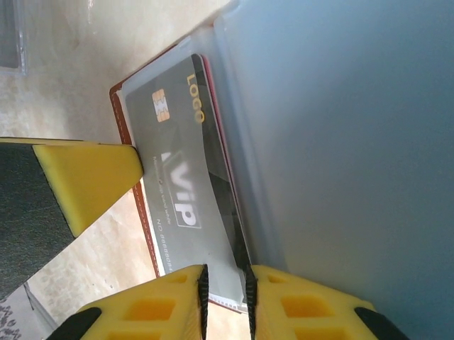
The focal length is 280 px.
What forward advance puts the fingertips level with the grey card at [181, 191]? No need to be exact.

1 inch

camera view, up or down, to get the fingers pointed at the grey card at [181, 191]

up

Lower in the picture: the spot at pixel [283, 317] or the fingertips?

the spot at pixel [283, 317]

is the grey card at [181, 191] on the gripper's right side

nope

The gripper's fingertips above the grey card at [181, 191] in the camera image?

nope

